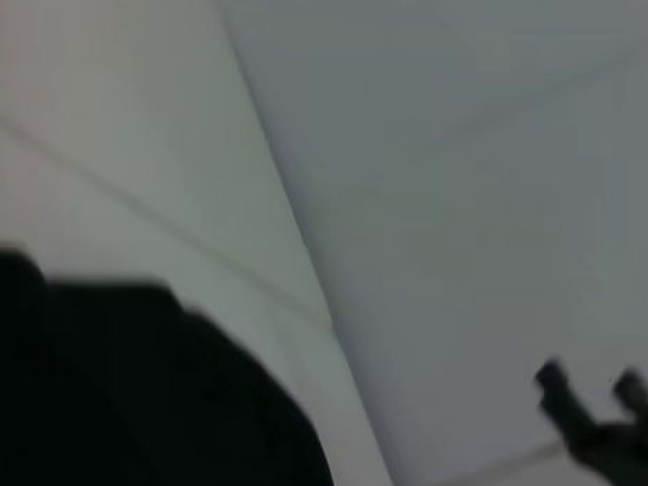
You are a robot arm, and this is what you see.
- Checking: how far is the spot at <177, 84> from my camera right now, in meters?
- 0.768 meters.
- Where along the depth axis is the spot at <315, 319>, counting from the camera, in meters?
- 0.880 meters.
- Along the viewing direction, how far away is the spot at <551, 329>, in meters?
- 0.893 meters.
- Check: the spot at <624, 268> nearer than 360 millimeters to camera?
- No.
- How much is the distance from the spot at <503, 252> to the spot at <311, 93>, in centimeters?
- 31.4 centimeters.
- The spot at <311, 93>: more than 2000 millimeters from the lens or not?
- No.
